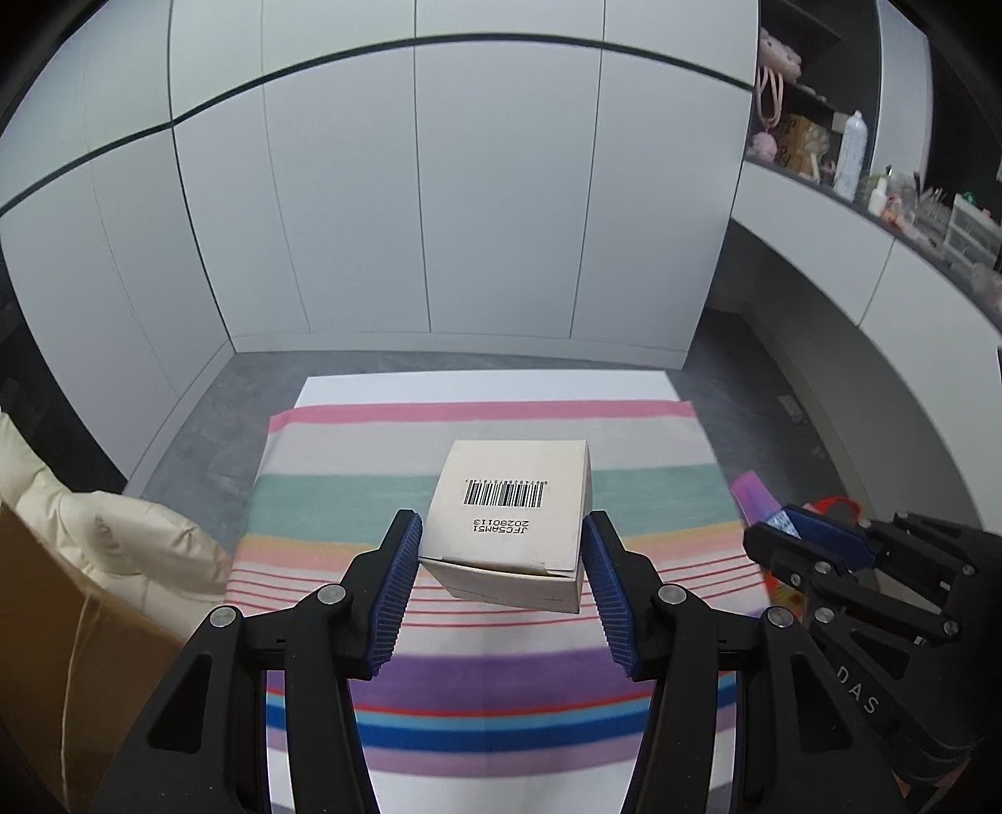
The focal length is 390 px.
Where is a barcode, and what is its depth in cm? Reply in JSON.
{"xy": [481, 493], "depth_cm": 12.2}
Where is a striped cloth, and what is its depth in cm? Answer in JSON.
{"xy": [520, 702], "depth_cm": 25.2}
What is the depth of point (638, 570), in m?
0.083
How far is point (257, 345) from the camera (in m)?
1.317
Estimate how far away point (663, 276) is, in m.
1.046
